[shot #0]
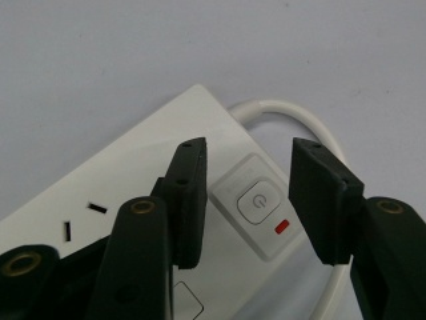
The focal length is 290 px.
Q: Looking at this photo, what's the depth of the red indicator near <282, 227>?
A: 0.116 m
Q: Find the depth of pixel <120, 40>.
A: 0.169 m
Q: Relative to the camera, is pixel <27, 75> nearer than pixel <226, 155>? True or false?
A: False
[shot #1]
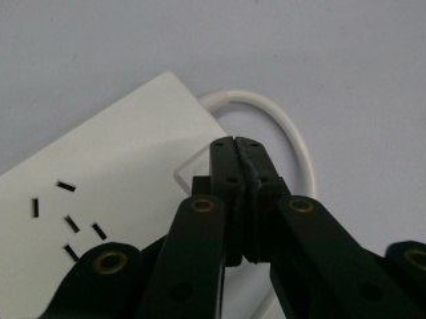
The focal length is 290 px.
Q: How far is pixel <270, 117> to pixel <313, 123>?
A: 0.027 m
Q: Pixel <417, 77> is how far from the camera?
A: 0.196 m
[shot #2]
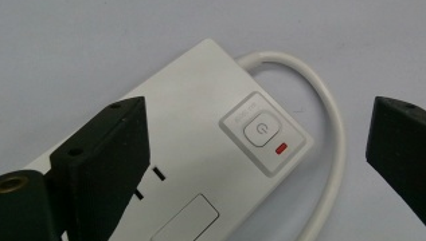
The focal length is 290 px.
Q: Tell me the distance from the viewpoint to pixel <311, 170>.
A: 0.167 m
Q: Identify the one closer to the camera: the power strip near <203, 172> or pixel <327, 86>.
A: The power strip near <203, 172>
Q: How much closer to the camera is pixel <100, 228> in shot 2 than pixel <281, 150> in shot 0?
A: 0.082 m
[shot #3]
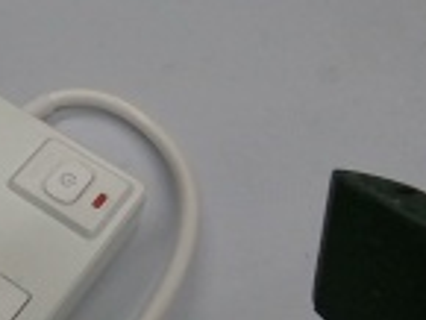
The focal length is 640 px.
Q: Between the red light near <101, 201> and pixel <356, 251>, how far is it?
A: 0.135 m
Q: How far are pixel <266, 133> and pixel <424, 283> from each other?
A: 0.205 m
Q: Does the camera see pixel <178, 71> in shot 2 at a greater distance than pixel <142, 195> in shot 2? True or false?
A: True
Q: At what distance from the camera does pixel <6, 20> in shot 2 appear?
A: 0.191 m
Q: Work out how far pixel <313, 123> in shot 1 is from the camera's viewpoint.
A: 0.173 m
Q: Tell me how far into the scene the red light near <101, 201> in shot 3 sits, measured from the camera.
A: 0.224 m
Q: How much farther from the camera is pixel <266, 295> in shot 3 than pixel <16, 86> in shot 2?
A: 0.073 m
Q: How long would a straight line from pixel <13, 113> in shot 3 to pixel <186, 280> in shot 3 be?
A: 0.093 m
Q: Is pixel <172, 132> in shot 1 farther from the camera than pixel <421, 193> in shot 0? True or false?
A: False
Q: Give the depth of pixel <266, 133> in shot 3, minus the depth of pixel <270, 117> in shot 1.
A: 0.127 m
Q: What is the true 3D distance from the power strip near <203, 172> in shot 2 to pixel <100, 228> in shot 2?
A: 0.071 m
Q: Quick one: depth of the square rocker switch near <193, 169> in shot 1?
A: 0.126 m
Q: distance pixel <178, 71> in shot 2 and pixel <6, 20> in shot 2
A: 0.120 m
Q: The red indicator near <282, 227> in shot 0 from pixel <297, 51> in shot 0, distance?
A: 0.112 m
